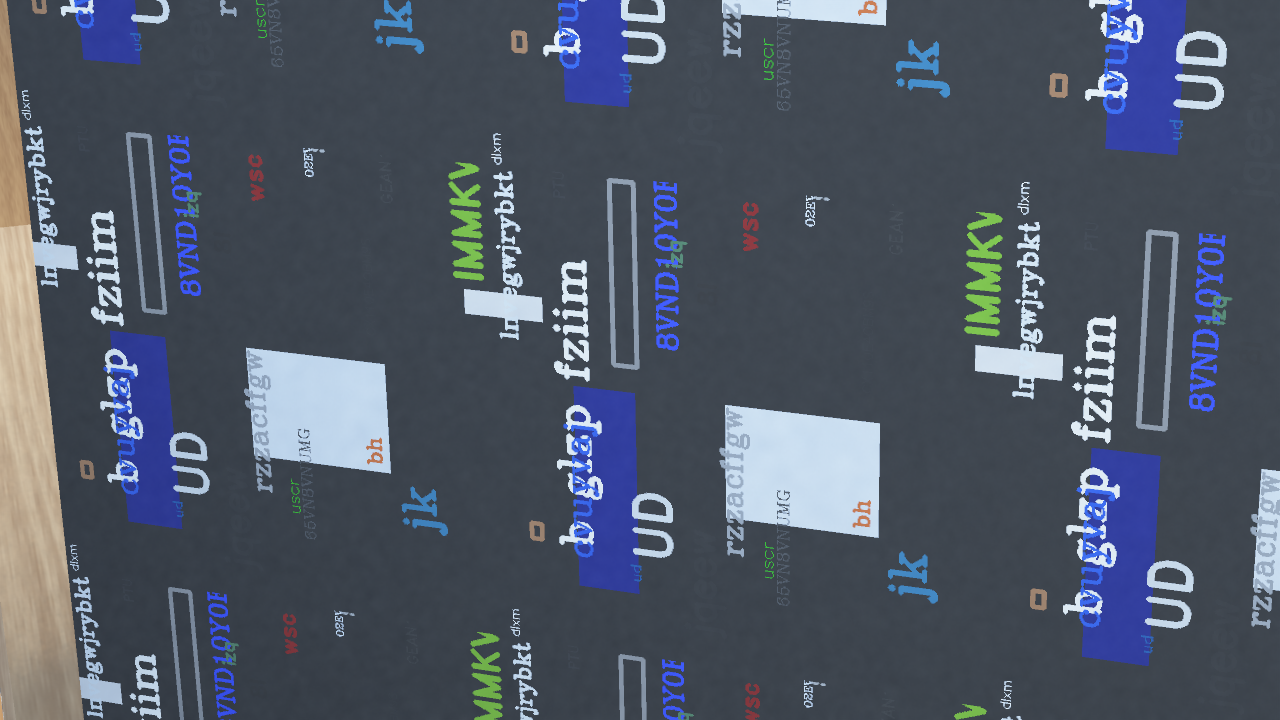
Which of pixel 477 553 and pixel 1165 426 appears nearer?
pixel 1165 426

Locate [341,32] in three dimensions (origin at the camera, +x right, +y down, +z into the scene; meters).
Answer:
(-0.033, -0.036, 0.315)

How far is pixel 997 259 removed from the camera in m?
0.300

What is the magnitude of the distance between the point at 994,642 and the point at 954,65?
66mm

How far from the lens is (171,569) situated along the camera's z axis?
350 mm

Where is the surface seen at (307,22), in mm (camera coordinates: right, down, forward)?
(-37, -37, 316)

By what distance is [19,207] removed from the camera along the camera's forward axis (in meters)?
2.967

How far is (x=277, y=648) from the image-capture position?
35.0 cm

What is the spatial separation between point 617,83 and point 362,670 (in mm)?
84

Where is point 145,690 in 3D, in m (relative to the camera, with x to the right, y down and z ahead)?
(-0.062, 0.041, 0.359)

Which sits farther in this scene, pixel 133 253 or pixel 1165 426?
pixel 133 253

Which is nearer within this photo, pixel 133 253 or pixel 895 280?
pixel 895 280

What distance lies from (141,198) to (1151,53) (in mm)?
118

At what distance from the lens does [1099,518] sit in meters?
0.307

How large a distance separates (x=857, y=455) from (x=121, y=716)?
107 mm

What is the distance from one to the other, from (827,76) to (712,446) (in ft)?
0.150

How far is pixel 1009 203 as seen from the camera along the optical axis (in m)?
0.297

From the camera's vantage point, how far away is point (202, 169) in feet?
1.074

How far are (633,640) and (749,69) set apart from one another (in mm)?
71

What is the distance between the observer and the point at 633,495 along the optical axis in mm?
325

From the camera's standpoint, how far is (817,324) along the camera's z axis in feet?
1.015
